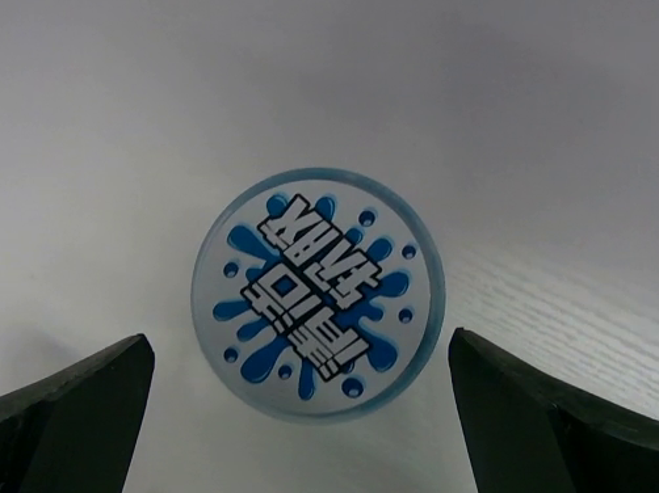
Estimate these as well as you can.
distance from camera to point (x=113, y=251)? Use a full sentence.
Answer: Point (x=113, y=251) sits 212 mm from the camera.
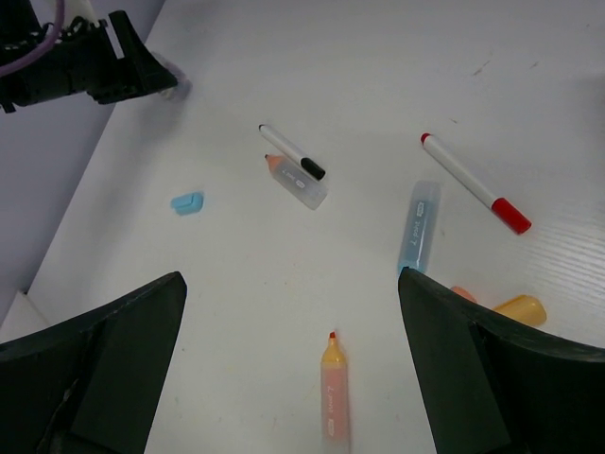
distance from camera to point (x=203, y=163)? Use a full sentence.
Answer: Point (x=203, y=163) sits 516 mm from the camera.
